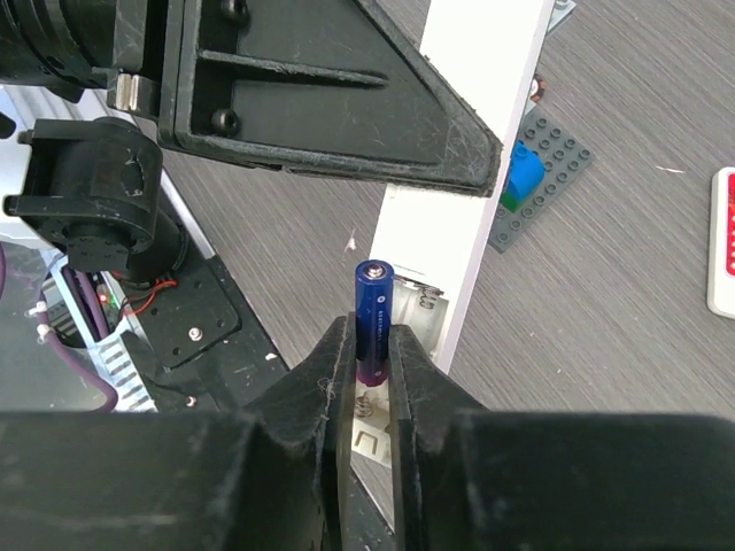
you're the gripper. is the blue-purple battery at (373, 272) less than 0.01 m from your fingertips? no
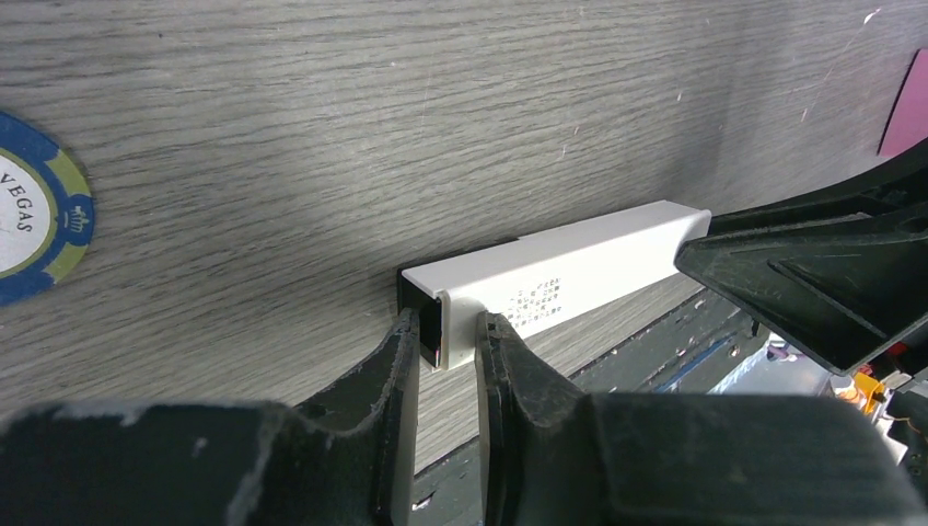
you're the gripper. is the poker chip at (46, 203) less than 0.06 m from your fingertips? no
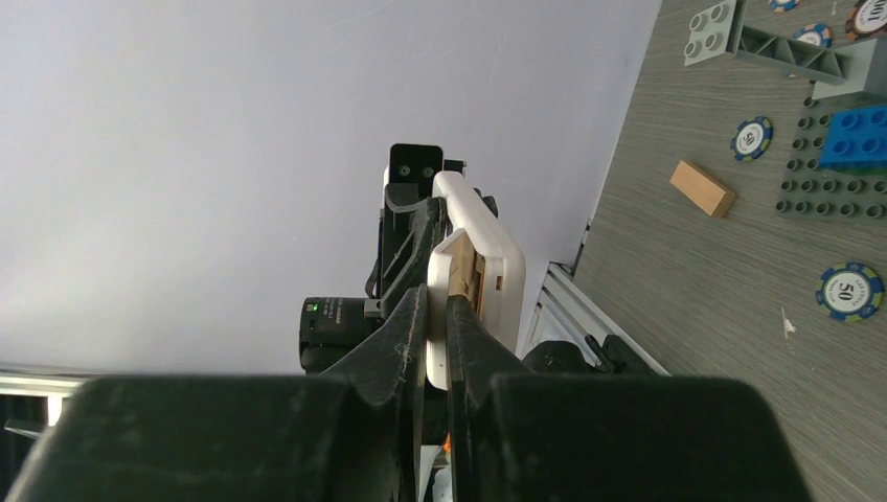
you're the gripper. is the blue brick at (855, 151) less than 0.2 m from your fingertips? no
